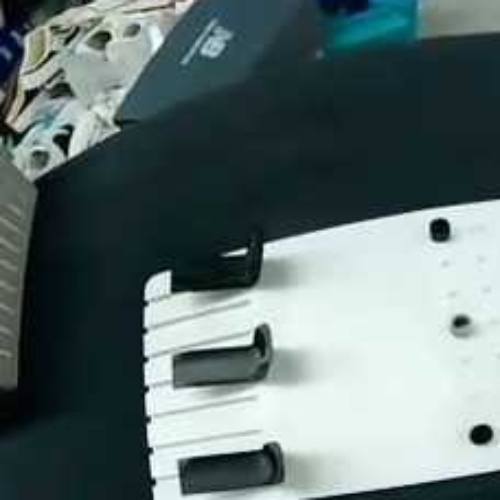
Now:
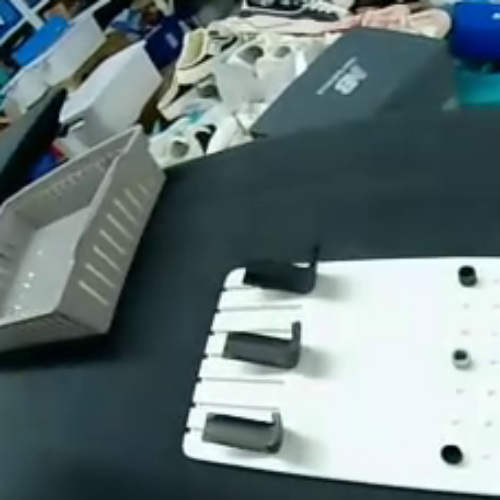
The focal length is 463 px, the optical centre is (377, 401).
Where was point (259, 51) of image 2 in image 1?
[107, 35]
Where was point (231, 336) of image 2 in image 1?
[177, 359]
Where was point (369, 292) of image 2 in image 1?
[331, 270]
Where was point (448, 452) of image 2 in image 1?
[477, 433]
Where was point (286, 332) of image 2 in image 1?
[244, 337]
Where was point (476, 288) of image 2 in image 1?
[453, 242]
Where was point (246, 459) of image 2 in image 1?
[243, 498]
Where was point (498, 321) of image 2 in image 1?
[487, 275]
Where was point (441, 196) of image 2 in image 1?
[379, 145]
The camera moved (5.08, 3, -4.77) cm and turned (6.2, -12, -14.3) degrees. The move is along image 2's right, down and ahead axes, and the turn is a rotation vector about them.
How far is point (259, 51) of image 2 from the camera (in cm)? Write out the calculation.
Match in image 1: (107, 35)
Lens distortion: too large to triangulate
Depth by eye: about 77.9 cm
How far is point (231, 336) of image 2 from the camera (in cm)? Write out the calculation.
Match in image 1: (177, 359)
Lens distortion: too large to triangulate
Depth by eye: about 31.2 cm
